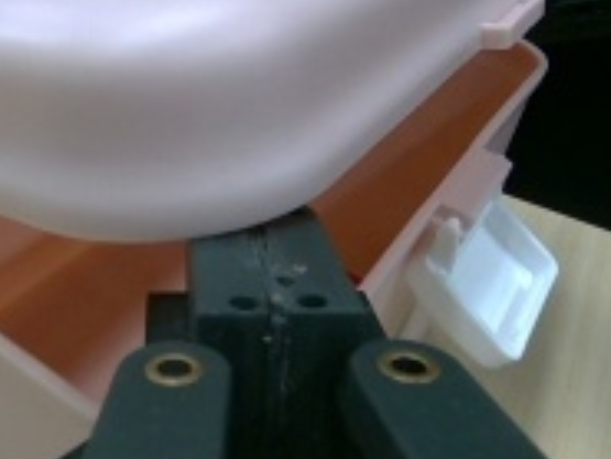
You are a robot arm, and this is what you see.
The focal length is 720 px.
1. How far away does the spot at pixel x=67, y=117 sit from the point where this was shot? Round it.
About 8 cm from the camera.
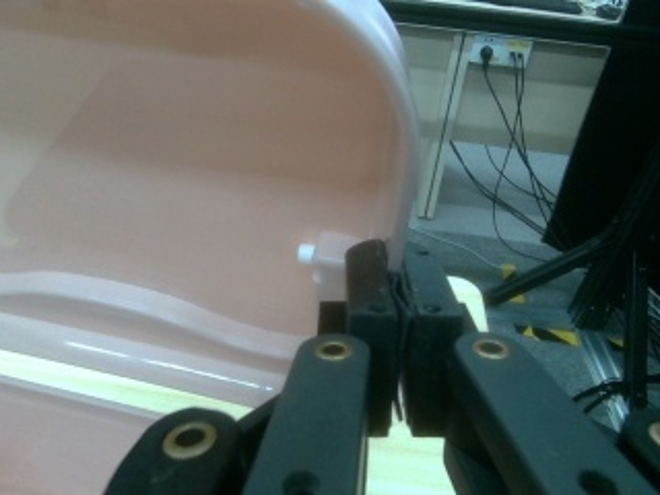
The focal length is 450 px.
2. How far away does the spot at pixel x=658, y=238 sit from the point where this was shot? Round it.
About 106 cm from the camera.
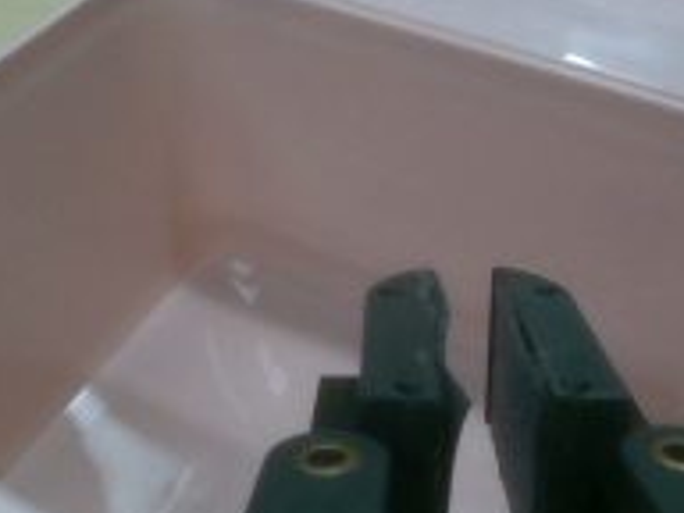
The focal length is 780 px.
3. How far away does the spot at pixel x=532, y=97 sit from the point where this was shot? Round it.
About 21 cm from the camera.
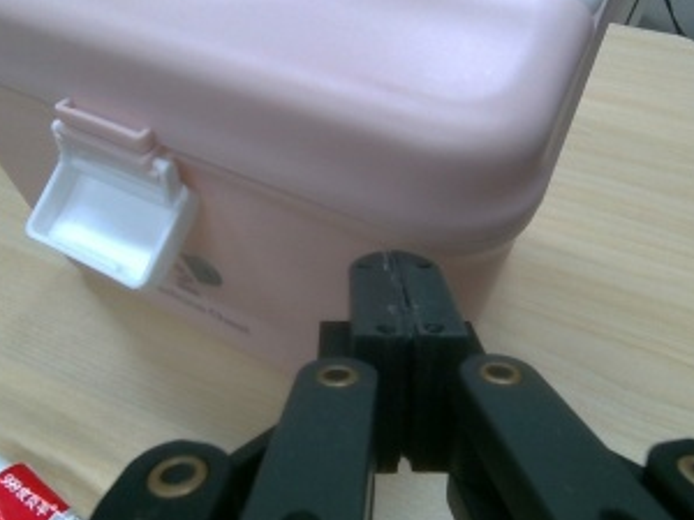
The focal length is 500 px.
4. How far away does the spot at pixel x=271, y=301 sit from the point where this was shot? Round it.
About 18 cm from the camera.
